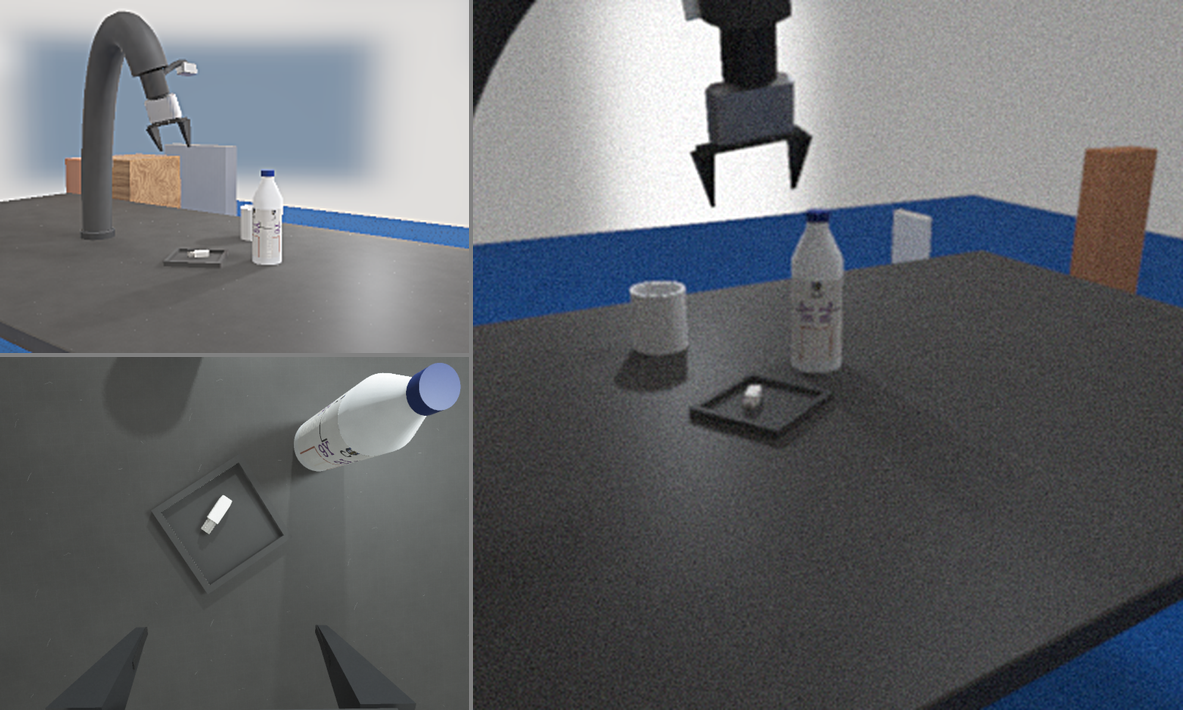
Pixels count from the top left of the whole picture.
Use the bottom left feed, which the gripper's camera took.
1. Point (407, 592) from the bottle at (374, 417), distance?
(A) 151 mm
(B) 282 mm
(B) 282 mm
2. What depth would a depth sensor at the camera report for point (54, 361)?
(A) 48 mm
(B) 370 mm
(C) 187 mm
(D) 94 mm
(B) 370 mm
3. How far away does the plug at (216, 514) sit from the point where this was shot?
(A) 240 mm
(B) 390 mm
(B) 390 mm
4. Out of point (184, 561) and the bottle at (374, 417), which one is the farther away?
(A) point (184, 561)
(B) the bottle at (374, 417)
(A) point (184, 561)
